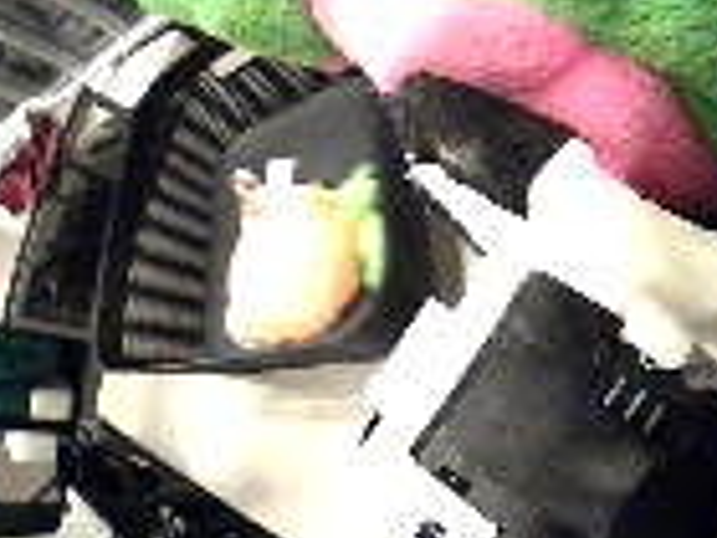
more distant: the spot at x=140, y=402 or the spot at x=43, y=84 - the spot at x=43, y=84
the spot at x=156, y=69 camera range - 1732 millimeters
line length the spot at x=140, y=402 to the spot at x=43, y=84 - 5336 millimeters
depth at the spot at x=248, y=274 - 242 millimeters
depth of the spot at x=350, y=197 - 249 millimeters
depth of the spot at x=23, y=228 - 1135 millimeters
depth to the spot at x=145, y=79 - 1757 millimeters
